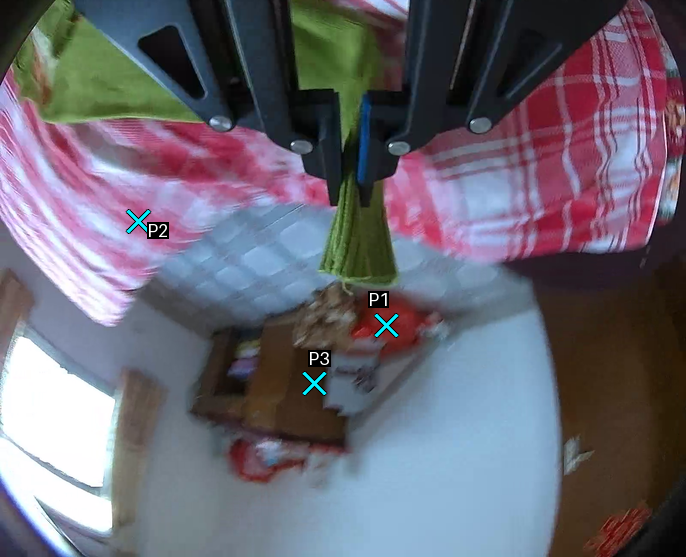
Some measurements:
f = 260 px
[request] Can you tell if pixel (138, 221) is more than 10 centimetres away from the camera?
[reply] Yes.
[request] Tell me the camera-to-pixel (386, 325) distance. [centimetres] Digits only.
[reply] 127
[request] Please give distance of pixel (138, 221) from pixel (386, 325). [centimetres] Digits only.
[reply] 117
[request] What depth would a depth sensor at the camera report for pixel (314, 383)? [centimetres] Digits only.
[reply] 132
